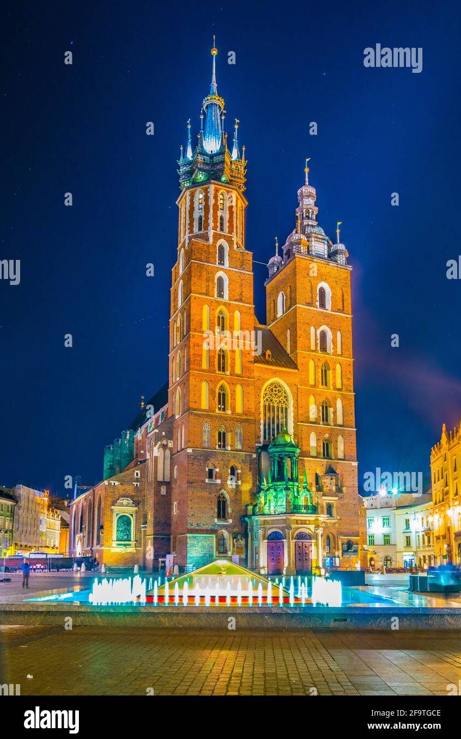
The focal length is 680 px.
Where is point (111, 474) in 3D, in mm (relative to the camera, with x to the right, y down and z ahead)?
(-13734, 12217, 78907)

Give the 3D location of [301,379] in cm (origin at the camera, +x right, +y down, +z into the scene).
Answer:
(601, 87, 5780)

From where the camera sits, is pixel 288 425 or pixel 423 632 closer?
pixel 423 632

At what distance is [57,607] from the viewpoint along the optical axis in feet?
53.9

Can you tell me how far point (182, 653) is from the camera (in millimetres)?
11446

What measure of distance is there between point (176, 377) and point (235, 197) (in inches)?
666

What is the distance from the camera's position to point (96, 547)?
209 feet

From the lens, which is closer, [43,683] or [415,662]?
[43,683]

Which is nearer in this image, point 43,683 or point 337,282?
point 43,683

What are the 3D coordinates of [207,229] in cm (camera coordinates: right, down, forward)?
(-199, -1193, 5798)

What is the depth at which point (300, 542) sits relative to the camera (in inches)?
1934

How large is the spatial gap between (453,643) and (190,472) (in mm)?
38692

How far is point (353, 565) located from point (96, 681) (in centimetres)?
4705

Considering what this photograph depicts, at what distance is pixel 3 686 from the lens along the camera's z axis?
8549mm

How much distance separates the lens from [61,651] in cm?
1171

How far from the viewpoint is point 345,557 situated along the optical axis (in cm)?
5410

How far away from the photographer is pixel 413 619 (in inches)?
591

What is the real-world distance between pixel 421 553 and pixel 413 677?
72.3 m

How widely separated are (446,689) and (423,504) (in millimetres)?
72074

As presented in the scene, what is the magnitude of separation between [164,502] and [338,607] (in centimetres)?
4134
